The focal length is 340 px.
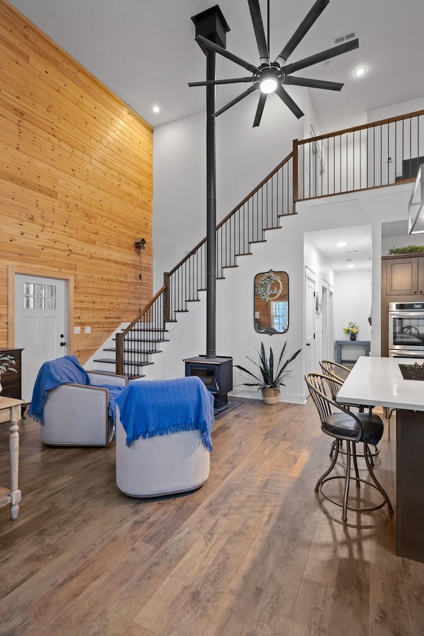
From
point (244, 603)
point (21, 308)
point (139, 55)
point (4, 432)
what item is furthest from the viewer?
point (139, 55)

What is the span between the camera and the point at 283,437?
3762 millimetres

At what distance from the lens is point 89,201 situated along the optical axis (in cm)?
621

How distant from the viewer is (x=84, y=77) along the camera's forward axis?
6.12 meters

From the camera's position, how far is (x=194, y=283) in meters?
7.29

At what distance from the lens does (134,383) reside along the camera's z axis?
2.46 meters

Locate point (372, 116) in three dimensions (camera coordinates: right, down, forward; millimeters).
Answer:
(3563, -4459, 7559)

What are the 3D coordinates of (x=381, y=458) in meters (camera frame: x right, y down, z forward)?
(1.59, 1.31, 3.19)

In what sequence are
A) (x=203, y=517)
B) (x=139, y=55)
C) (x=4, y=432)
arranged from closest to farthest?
(x=203, y=517), (x=4, y=432), (x=139, y=55)

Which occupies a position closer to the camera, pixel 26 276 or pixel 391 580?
pixel 391 580

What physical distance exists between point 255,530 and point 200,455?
652 mm

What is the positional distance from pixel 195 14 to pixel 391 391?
6.15 metres

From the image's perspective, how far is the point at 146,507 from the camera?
240 cm

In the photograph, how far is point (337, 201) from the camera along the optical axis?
5.22m

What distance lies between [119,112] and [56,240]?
3334mm

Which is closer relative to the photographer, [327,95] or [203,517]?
[203,517]

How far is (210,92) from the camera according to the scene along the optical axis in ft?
17.6

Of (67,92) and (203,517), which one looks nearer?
(203,517)

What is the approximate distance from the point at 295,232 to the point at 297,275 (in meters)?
0.69

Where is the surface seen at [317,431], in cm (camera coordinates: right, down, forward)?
(122, 132, 395)

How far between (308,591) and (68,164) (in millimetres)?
6396

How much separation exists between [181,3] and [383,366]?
583cm

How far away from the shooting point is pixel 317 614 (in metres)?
1.52
